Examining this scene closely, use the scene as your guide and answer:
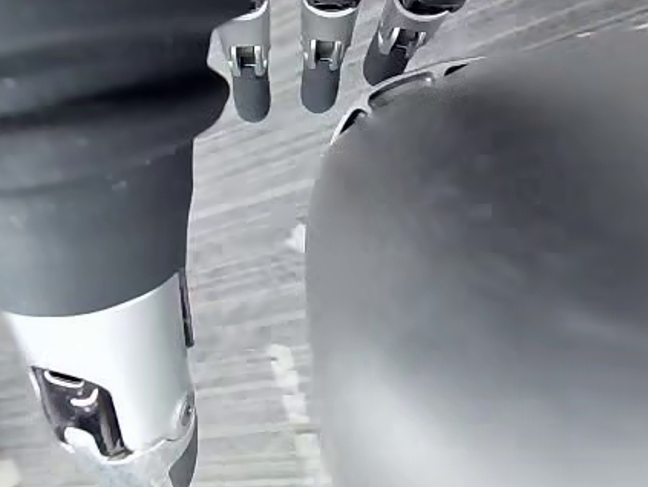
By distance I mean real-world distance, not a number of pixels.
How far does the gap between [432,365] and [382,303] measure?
2.0 cm

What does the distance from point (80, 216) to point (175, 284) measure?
0.017 m

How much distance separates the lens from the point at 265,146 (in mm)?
659

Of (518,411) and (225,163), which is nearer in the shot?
(518,411)

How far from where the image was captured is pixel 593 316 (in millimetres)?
90

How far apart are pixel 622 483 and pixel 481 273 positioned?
0.043 m

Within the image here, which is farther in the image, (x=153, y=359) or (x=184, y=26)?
(x=153, y=359)

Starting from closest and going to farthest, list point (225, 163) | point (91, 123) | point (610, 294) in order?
1. point (91, 123)
2. point (610, 294)
3. point (225, 163)

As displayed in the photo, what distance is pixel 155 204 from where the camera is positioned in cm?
4.4

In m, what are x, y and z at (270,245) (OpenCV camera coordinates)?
(-0.082, 0.003, 0.703)

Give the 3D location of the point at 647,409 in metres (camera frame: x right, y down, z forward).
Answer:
(0.050, 0.026, 0.079)

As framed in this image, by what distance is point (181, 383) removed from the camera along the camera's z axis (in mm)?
77

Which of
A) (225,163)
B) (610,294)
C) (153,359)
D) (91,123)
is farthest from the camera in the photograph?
(225,163)

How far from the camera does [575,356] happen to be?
0.287 ft

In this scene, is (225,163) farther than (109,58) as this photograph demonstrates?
Yes

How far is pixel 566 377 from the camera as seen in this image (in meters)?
0.086

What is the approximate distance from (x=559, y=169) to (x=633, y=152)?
1.4cm

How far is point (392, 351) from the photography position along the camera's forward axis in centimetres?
10.4

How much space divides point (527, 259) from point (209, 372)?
77.1 centimetres

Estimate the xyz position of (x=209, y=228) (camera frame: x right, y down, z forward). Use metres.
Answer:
(-0.181, -0.024, 0.716)

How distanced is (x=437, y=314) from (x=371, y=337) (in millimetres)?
15

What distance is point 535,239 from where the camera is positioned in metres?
0.104

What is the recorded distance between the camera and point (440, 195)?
0.124 metres
